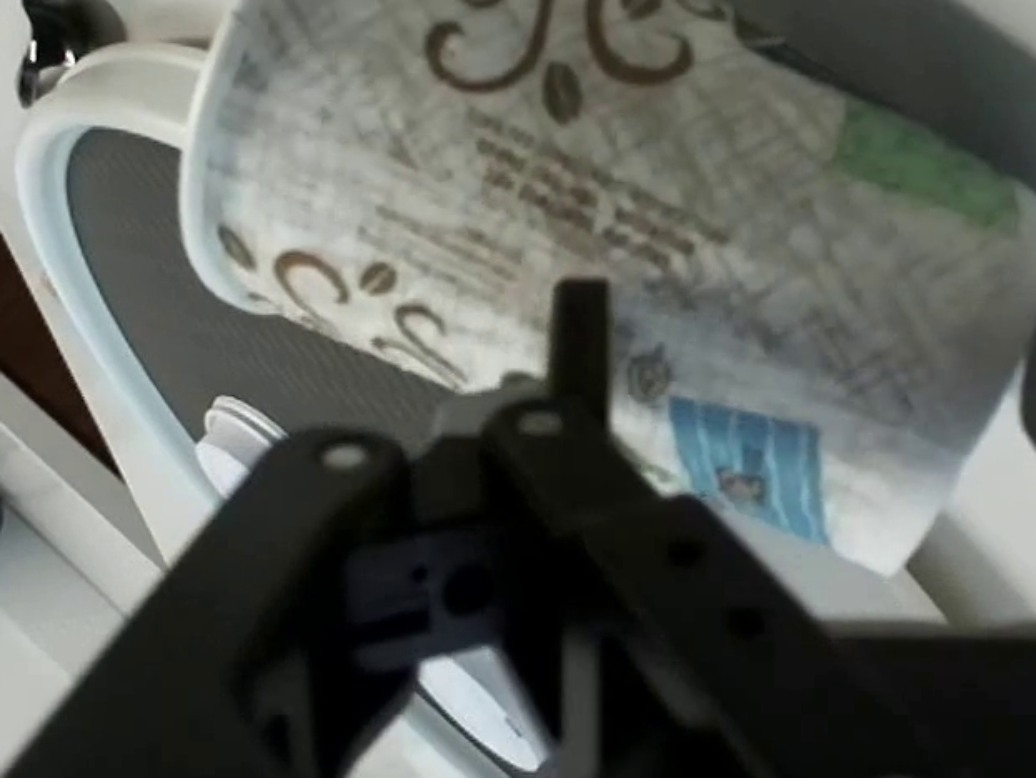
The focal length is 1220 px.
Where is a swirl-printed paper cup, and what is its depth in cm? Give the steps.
Location: (495, 115)
Endpoints: (240, 10), (983, 427)
Apparent span = √((983 - 240)² + (427 - 10)²) = 852 px
True span ≈ 10.9 cm
Depth = focal length · true span / apparent span = 1220 · 10.9 / 852 = 15.6 cm
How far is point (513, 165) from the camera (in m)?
0.16
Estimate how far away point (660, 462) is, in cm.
16.5
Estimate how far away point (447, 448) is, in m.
0.13
